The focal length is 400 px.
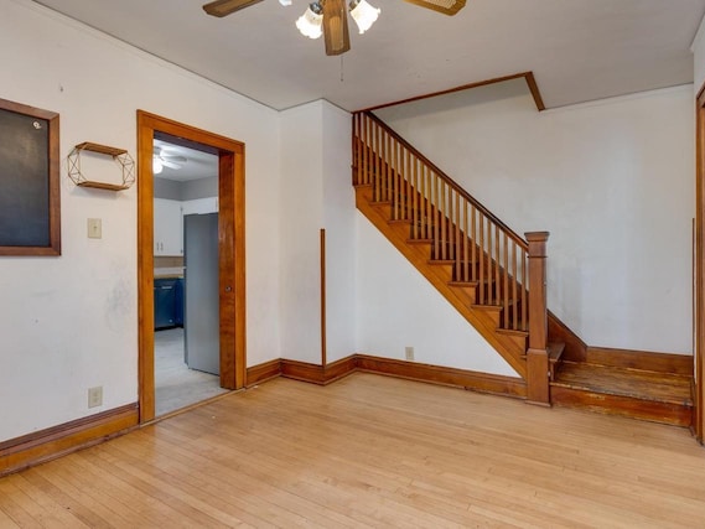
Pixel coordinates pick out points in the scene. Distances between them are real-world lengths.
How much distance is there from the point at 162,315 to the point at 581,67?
6.42 meters

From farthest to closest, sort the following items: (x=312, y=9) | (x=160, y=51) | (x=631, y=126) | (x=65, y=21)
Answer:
1. (x=631, y=126)
2. (x=160, y=51)
3. (x=65, y=21)
4. (x=312, y=9)

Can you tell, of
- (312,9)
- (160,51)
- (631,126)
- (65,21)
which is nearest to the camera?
(312,9)

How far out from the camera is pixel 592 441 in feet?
8.63

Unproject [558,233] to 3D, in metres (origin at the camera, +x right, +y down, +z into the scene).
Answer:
(2.05, -0.31, 4.10)

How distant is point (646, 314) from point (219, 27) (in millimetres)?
4184

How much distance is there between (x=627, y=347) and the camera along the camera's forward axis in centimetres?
380

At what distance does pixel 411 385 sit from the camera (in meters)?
3.76

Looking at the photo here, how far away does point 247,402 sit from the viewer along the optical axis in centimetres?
328

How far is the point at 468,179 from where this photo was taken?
4.52 meters

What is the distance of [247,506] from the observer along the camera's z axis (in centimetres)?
192

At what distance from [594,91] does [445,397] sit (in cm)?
300

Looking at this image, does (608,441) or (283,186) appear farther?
(283,186)

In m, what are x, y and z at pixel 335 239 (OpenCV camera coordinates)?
(-0.18, -0.24, 3.95)

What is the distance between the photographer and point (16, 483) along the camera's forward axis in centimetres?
204

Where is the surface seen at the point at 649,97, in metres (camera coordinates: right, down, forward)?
(2.63, -1.48, 3.67)

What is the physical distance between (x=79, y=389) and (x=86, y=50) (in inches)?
84.1

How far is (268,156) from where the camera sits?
389 centimetres

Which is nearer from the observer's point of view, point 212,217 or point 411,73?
point 411,73

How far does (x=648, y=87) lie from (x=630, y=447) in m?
2.99

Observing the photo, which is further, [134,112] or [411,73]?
[411,73]

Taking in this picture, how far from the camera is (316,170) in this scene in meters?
3.81

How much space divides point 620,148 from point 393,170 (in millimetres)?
2080
